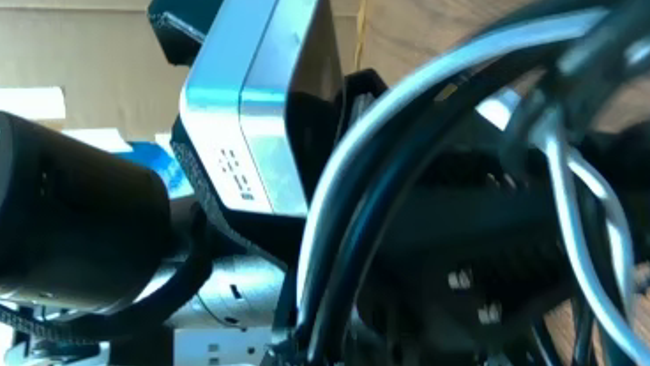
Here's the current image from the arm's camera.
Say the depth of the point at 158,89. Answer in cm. 90.1
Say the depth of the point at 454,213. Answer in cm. 15.1
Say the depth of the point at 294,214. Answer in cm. 13.9
